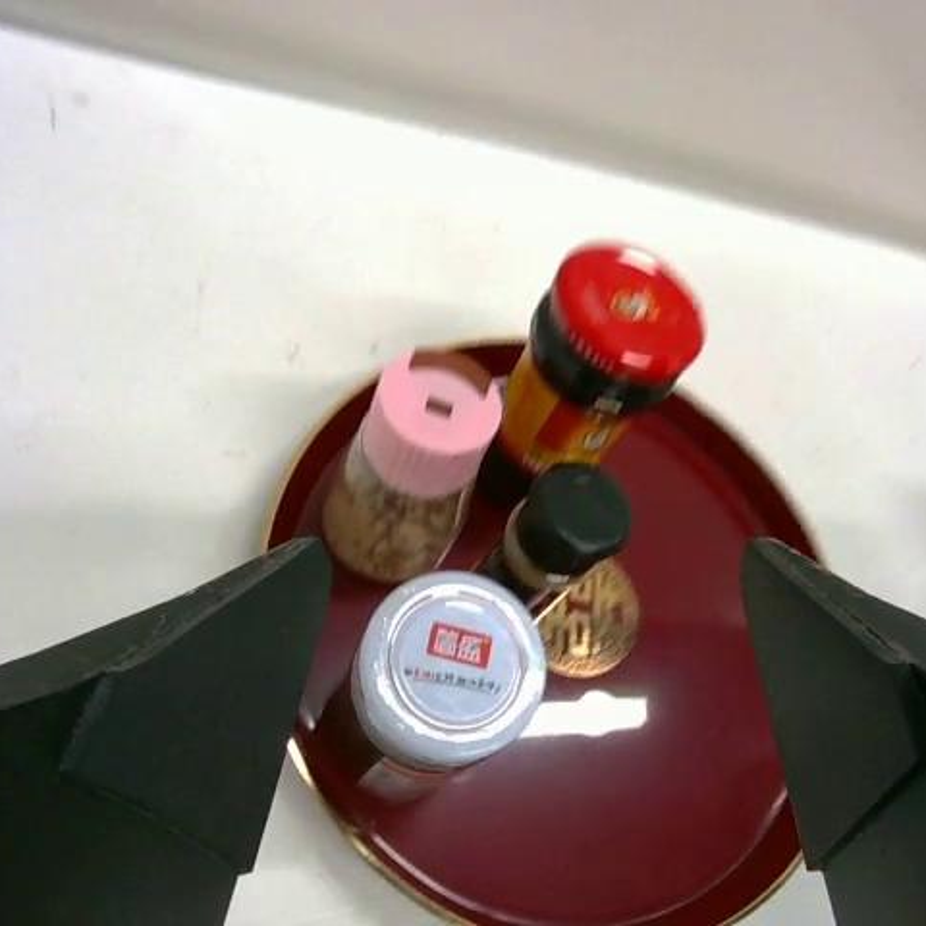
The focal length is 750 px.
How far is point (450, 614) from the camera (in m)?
0.248
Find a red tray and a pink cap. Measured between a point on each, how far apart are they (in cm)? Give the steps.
Red tray: at (653, 820), depth ≈ 33.9 cm
Pink cap: at (435, 415), depth ≈ 27.0 cm
Gap in the image plane ≈ 19.8 cm
Depth gap = 33.9 − 27.0 = 6.9 cm
Total distance = √(gap in the image plane² + depth gap²) = √(19.8² + 6.9²) = 21.0 cm
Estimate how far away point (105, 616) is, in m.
0.297
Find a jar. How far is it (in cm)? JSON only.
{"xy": [400, 490], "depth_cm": 28.4}
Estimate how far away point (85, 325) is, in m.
0.354
